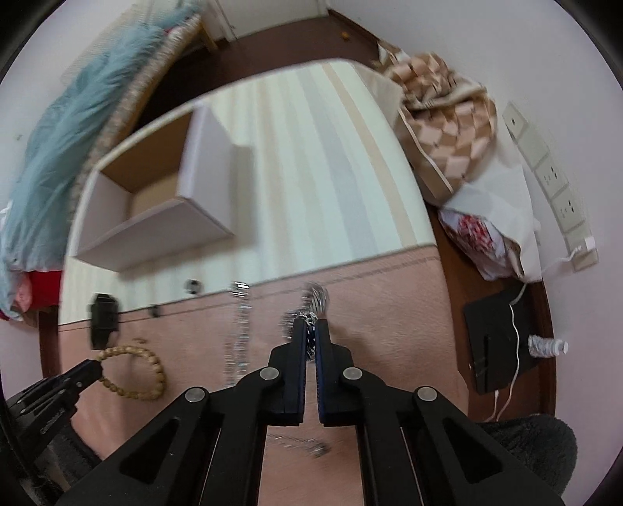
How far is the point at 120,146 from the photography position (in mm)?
310

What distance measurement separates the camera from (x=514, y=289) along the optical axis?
492 millimetres

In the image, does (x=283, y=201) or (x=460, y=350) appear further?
(x=460, y=350)

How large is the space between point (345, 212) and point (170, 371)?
0.679 feet

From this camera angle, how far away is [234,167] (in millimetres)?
221

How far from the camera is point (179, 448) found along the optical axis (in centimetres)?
3.9

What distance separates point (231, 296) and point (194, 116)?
0.598 ft

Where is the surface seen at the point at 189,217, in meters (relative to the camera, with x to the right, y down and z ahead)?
(-0.091, -0.036, 0.163)

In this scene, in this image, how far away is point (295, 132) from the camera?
220mm

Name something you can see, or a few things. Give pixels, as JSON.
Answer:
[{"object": "thick silver chain bracelet", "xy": [316, 298]}]

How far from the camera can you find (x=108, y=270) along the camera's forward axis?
22.5cm

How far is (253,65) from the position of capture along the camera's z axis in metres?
1.065

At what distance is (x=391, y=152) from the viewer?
19.5cm

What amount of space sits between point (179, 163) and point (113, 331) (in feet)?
0.701

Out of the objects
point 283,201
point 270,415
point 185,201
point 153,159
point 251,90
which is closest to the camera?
point 270,415

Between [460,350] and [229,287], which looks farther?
[460,350]

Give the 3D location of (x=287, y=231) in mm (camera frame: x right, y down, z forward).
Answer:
(-18, -26, 190)

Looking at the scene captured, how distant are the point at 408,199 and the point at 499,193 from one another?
0.449m
